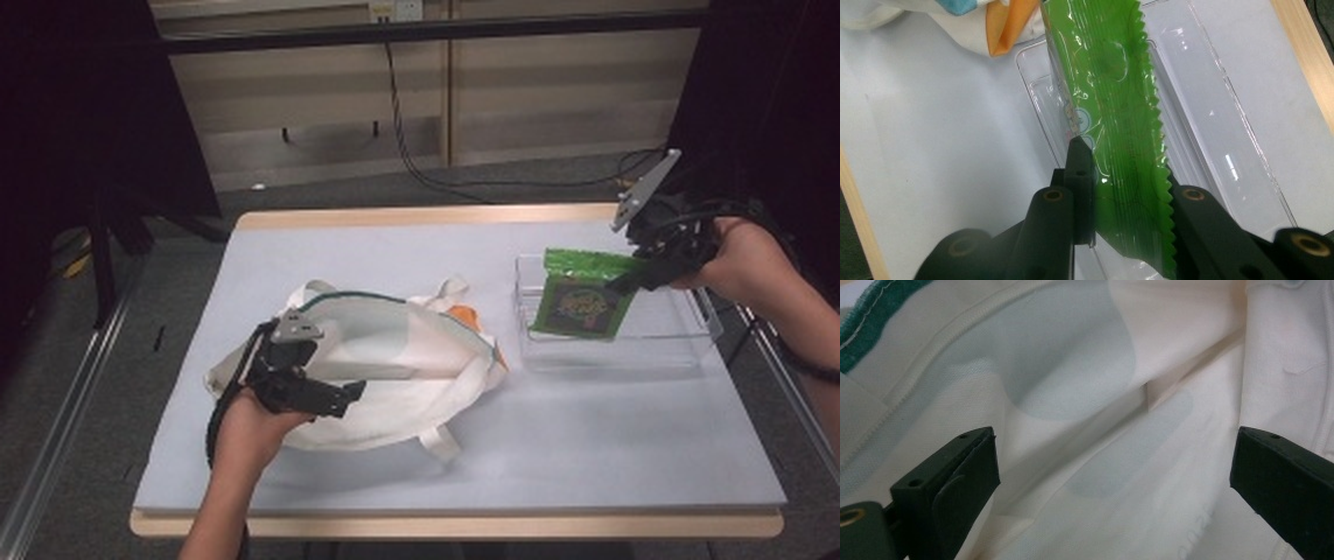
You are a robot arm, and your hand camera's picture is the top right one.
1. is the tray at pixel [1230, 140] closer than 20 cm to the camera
nope
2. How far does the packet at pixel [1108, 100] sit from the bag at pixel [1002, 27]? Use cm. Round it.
18 cm
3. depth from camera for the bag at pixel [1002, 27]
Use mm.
222 mm
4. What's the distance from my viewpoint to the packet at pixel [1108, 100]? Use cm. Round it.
9 cm
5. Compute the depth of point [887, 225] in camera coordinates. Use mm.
242 mm
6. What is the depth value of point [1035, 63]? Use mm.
268 mm
